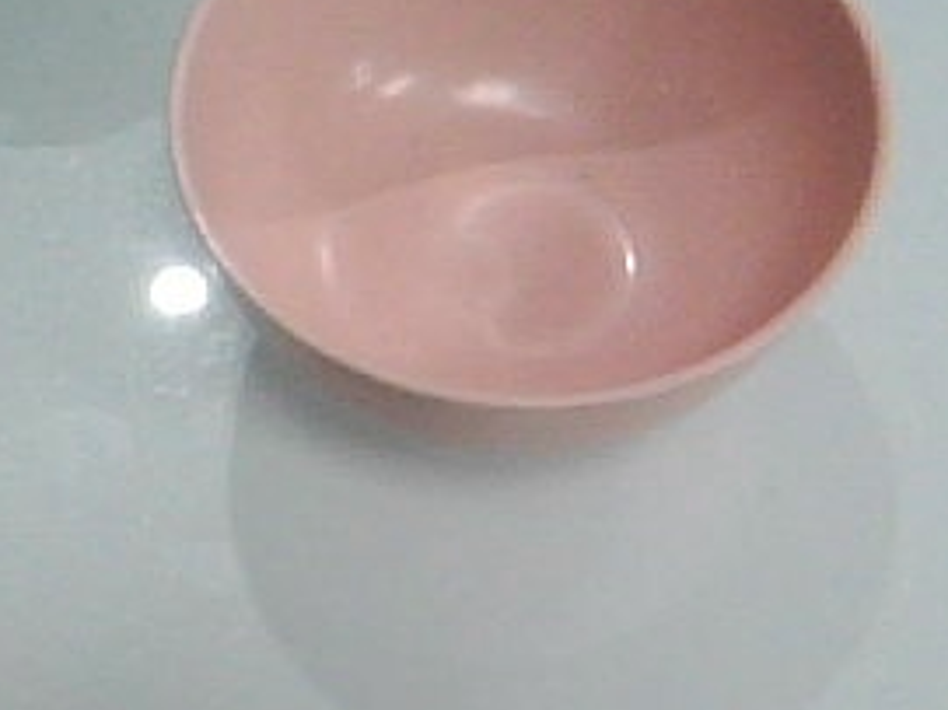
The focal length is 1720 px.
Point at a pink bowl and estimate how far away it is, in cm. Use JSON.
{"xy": [533, 124], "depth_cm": 38.5}
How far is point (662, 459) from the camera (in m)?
0.361
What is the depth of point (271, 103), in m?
0.364
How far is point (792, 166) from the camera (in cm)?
34.2
